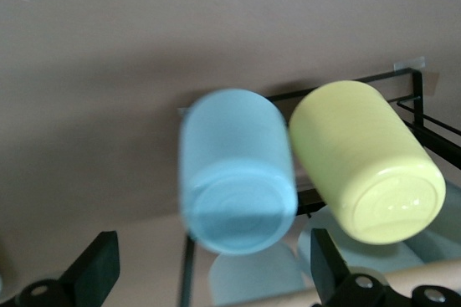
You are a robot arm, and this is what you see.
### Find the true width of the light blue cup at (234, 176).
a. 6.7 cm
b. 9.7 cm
a

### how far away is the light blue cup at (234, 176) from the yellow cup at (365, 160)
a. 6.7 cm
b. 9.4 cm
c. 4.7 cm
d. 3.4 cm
a

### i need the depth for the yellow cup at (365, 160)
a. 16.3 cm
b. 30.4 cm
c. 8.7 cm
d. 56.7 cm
a

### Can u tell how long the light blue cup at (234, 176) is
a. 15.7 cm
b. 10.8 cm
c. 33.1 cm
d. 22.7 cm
b

